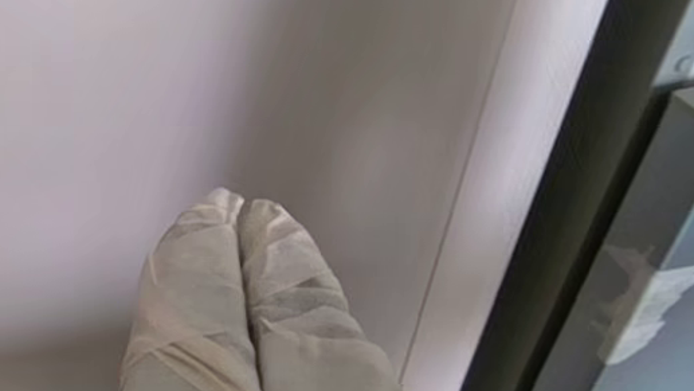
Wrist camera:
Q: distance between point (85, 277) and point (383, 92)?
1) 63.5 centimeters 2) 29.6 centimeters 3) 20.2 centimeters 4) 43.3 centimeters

3

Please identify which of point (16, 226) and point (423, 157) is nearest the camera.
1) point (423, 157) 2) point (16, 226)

2

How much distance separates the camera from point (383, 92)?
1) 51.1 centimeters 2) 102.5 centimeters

1

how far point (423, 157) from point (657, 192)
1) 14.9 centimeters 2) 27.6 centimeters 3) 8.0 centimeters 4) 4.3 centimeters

1

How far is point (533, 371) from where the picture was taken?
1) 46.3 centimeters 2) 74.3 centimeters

2

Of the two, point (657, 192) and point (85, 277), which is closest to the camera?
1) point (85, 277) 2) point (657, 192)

1

